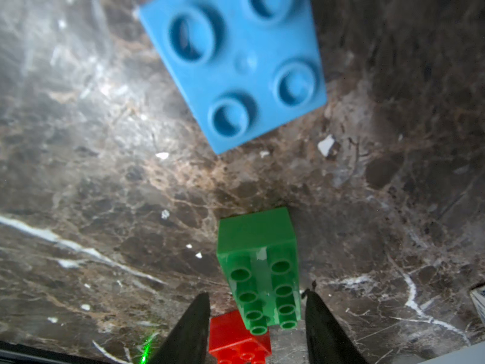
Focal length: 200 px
[request] Could you work out how far sideways the hand has to go to line up with the green brick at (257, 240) in m?
[reply] 0.001 meters right
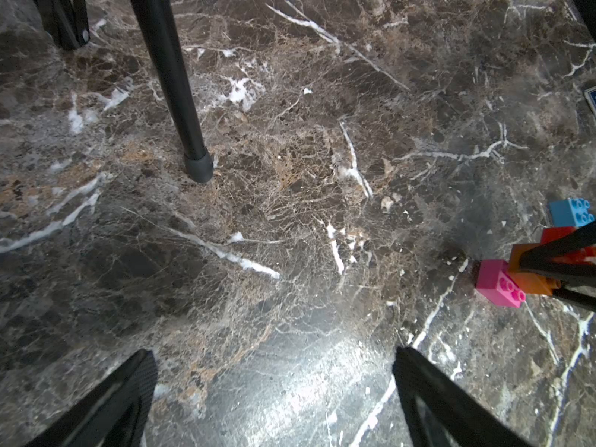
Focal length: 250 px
[request] Could you work out how far sideways the hand has to go to line up with the pink brick at (497, 287)?
[A] 0.210 meters left
[B] 0.210 meters right
[reply] [B] 0.210 meters right
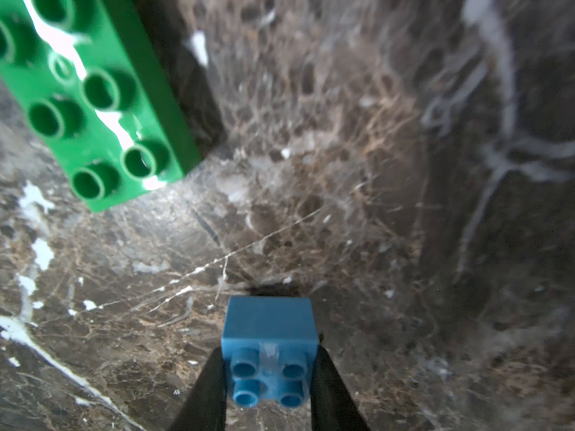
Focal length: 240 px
[request] Could you work out how far sideways the hand has to go to line up with the light blue brick at (268, 334) in m?
[reply] 0.001 meters right
